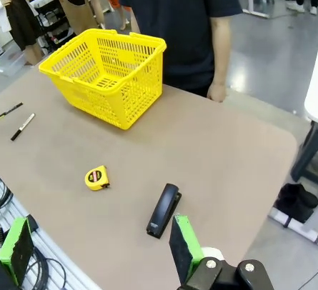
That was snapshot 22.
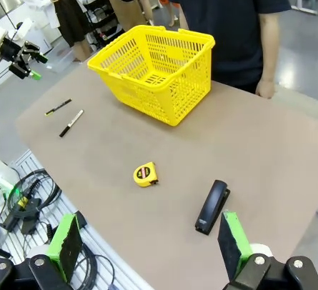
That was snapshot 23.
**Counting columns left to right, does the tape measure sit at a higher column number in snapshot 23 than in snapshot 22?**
Yes

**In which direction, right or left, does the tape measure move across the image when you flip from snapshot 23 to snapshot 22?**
Left

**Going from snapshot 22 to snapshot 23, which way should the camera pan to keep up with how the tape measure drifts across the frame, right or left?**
Right

